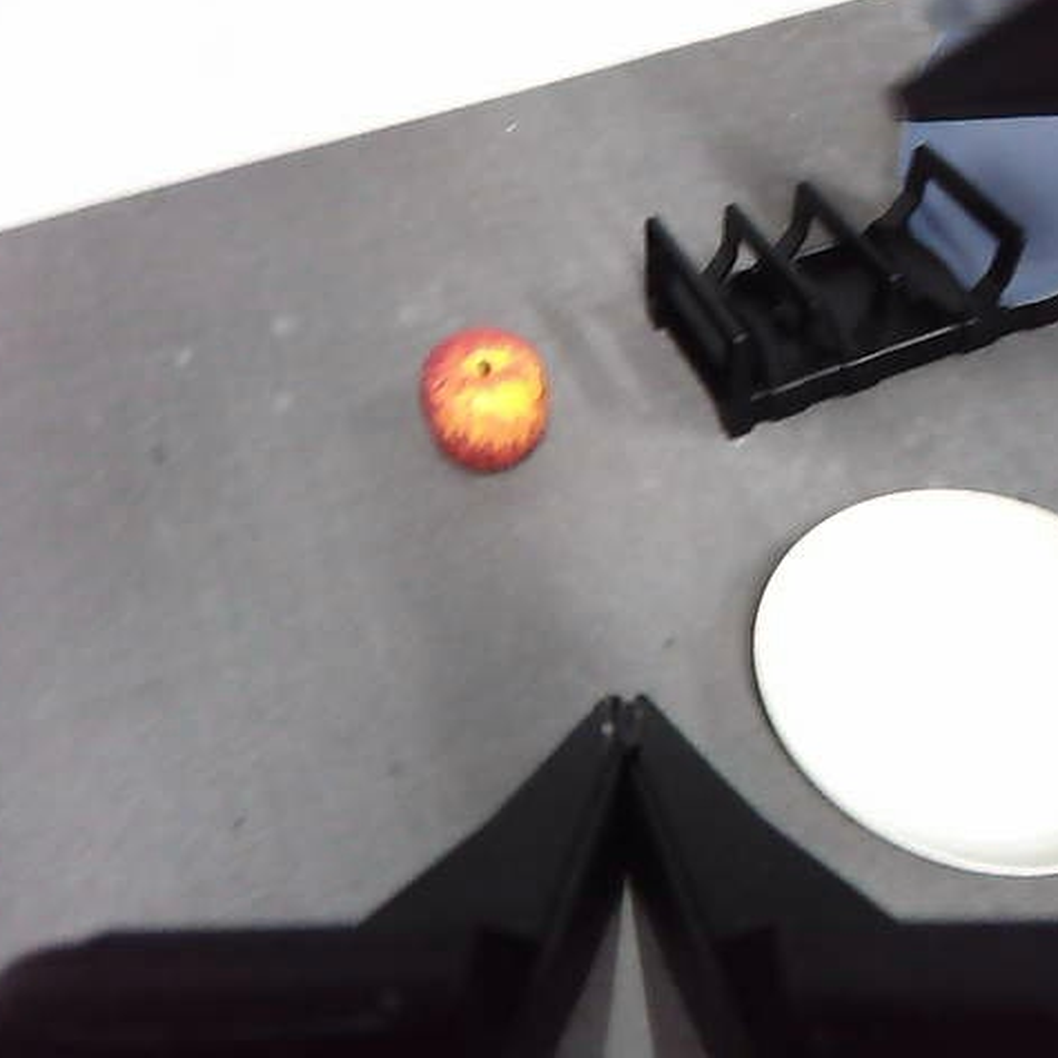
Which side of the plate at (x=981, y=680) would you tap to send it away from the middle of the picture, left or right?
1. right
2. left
2.
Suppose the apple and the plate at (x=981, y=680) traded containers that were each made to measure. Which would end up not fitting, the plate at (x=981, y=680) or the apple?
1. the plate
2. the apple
1.
